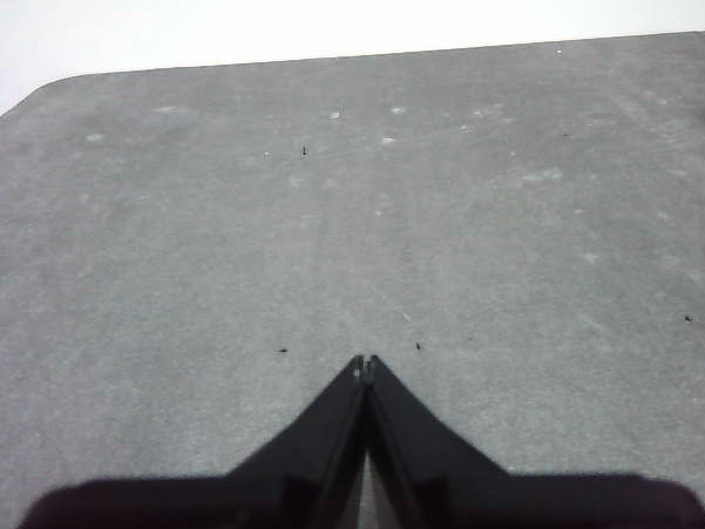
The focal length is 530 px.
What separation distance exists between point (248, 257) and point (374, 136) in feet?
0.64

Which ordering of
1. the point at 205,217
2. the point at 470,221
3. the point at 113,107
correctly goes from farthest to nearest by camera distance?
the point at 113,107 → the point at 205,217 → the point at 470,221

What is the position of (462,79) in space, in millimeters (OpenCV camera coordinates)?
(121, -204, 585)

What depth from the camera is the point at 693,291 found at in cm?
29.6

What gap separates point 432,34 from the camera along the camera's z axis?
26.12 inches

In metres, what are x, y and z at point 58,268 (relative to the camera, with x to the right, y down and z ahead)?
(-0.192, 0.002, 0.355)

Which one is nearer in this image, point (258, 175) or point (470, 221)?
point (470, 221)

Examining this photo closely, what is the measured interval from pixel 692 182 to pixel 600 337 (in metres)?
0.19

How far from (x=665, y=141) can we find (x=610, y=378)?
27.8 cm

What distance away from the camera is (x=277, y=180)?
429mm

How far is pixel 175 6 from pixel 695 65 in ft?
1.94

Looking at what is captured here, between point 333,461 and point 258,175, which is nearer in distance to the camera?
point 333,461

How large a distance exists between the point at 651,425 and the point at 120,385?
25.0 centimetres

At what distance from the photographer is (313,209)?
1.282ft

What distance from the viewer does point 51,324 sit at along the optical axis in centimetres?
31.1

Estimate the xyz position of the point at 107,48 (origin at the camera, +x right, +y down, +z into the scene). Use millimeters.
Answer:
(-302, -267, 669)

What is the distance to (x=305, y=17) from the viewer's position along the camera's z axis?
0.65 m

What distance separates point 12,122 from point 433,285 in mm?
508

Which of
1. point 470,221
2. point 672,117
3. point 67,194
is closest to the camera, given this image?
point 470,221

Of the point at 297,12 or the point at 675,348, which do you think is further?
the point at 297,12

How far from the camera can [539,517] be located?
0.05 metres

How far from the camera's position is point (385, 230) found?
0.36 meters

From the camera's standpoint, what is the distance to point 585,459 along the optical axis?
22.1 cm
